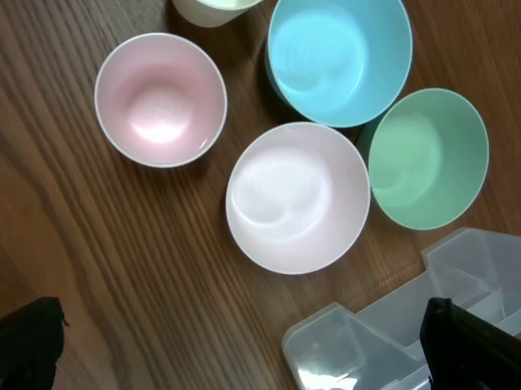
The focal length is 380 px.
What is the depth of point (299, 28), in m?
0.314
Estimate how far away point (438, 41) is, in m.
0.351
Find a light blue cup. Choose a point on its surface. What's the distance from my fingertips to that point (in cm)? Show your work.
Where the fingertips would meet: at (241, 316), depth ≈ 9.5 cm
Light blue cup: at (340, 44), depth ≈ 32.4 cm
Ahead = object depth − fingertip depth = 32.4 − 9.5 = 22.9 cm
Right of the fingertips ≈ 8.4 cm
Down from the fingertips ≈ -15.5 cm
Straight-line distance = √(ahead² + right² + down²) = √(22.9² + 8.4² + (-15.5)²) = 28.9 cm
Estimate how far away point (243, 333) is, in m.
0.343
